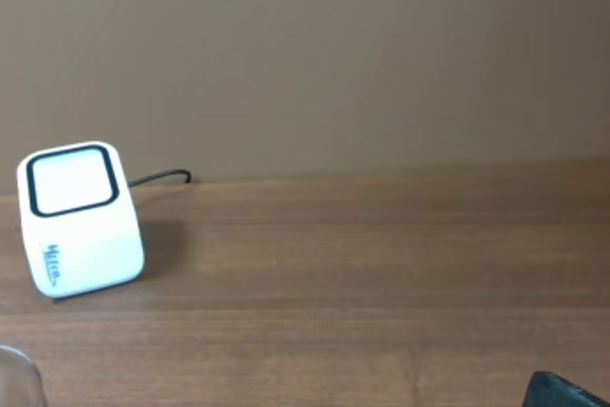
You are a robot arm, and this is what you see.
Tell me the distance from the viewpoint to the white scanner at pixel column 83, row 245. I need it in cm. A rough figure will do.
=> 45 centimetres
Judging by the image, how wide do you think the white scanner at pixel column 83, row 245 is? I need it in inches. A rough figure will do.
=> 3 inches
